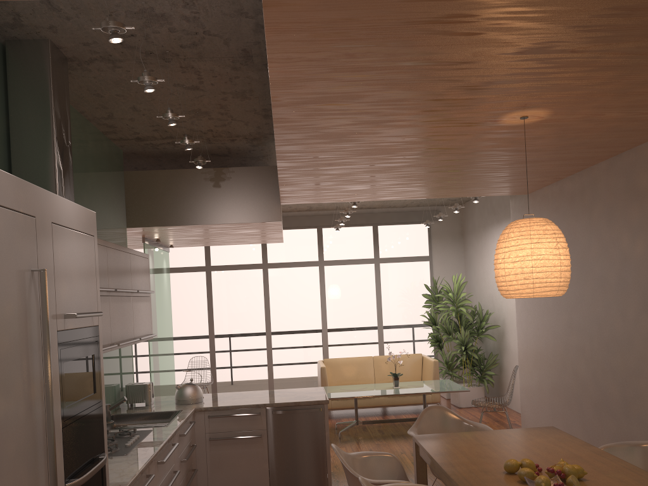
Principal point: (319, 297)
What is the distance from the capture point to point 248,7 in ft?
9.84

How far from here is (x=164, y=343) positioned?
7198 millimetres

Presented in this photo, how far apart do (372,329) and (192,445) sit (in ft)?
19.3

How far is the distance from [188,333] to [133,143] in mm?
5137

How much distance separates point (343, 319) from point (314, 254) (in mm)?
1299

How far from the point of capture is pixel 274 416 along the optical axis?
4.99m

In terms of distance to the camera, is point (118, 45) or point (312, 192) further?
point (312, 192)

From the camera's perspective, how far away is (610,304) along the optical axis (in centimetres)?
444

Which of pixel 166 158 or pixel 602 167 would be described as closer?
pixel 602 167

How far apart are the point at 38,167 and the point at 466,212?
807 cm

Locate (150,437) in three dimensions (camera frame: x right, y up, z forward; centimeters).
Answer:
(-119, -98, 392)

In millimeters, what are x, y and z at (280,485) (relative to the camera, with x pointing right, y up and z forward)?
(-358, -1686, 4996)

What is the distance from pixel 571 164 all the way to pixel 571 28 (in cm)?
261

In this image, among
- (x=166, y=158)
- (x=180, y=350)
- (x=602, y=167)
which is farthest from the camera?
(x=180, y=350)

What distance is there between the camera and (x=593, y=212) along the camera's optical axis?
462 centimetres

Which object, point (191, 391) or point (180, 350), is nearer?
point (191, 391)

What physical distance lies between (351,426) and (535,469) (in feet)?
14.7

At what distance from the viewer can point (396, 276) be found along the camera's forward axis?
33.6ft

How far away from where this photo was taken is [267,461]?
16.4ft

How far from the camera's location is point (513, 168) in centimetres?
453

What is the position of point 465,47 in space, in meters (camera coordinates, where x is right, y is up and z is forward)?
(0.58, 1.00, 2.24)

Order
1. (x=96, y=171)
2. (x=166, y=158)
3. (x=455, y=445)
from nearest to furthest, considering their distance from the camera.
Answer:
(x=455, y=445), (x=96, y=171), (x=166, y=158)

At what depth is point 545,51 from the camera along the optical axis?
7.60 ft
